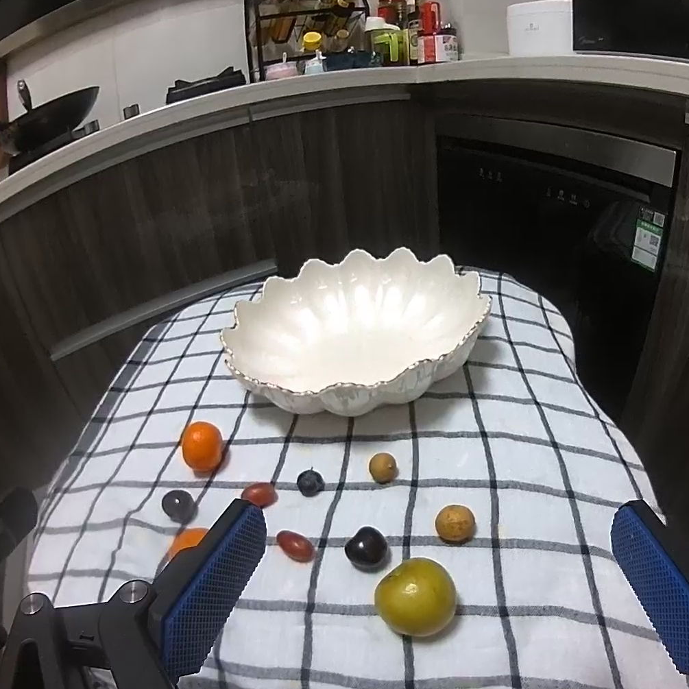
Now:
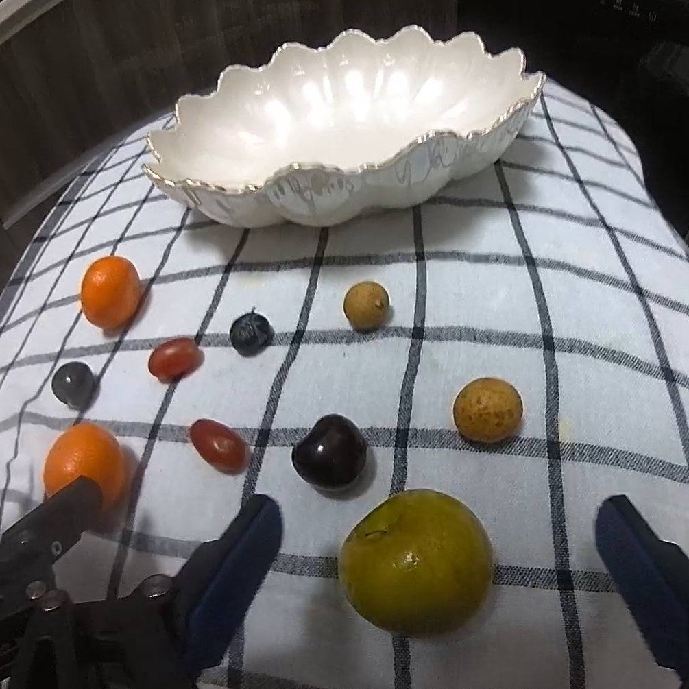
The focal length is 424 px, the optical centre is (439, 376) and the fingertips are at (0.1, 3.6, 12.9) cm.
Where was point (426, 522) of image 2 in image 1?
[420, 569]
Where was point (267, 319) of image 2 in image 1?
[320, 474]
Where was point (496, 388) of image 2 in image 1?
[458, 509]
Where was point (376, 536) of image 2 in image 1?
[392, 578]
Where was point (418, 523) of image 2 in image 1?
[416, 570]
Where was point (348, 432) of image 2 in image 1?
[376, 536]
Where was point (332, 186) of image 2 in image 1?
[359, 394]
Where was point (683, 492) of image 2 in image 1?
[576, 559]
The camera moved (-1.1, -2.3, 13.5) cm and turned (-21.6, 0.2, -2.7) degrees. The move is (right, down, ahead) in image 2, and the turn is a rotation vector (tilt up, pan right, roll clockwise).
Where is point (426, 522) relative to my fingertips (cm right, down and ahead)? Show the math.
Same point in image 1: (420, 569)
Lens distortion: too large to triangulate
Estimated depth ≈ 11.5 cm
Right of the camera = (x - centre x) * depth / focal length = (426 - 439) * 11.5 / 424 = -0.4 cm
Down from the camera = (y - centre y) * depth / focal length = (522 - 376) * 11.5 / 424 = 4.0 cm
From the fingertips = (right, down, depth) - fingertips = (-0.4, 4.0, 11.5) - (0.1, 3.6, 12.9) = (-0.5, 0.4, -1.4) cm
Would closing now pinch that exact spot? yes
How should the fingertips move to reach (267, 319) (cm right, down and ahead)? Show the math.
Same point in image 1: (320, 474)
Lens distortion: too large to triangulate
Estimated depth ≈ 19.8 cm
Right of the camera ≈ -8.6 cm
Down from the camera ≈ -2.9 cm
From the fingertips = (right, down, depth) - fingertips = (-8.6, -2.9, 19.8) - (0.1, 3.6, 12.9) = (-8.7, -6.5, 6.9) cm
Would closing now pinch that exact spot? no
